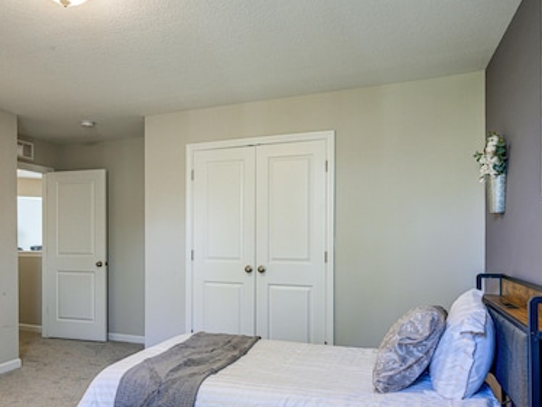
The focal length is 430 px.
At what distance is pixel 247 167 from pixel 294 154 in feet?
1.50

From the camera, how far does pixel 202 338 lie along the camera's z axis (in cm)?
280

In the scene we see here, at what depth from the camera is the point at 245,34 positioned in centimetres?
273

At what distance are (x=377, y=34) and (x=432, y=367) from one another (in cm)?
197

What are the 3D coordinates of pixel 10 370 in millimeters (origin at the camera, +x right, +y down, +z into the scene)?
(-2551, 1632, 3824)

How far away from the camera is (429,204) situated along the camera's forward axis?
3501 millimetres

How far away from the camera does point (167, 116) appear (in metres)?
4.31

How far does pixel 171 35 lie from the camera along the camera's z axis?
2.70 meters

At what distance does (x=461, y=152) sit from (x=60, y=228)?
459 cm

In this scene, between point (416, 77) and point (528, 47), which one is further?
point (416, 77)

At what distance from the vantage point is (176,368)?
2099 mm

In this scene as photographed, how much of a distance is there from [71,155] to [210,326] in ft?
10.5

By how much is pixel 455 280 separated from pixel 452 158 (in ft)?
3.08

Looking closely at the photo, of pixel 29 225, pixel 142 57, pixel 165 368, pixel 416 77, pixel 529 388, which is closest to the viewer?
pixel 529 388

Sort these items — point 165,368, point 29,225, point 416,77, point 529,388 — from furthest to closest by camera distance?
point 29,225
point 416,77
point 165,368
point 529,388

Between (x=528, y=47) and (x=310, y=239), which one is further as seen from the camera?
(x=310, y=239)

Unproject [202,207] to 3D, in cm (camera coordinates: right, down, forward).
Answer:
(-68, 5, 409)

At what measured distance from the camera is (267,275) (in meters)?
3.85

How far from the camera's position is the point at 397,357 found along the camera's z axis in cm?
192

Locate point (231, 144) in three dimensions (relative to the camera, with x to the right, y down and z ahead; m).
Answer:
(-0.39, -0.54, 4.05)

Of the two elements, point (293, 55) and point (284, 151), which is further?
point (284, 151)

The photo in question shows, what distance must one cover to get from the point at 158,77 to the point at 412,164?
212 centimetres

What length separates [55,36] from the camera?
2618mm
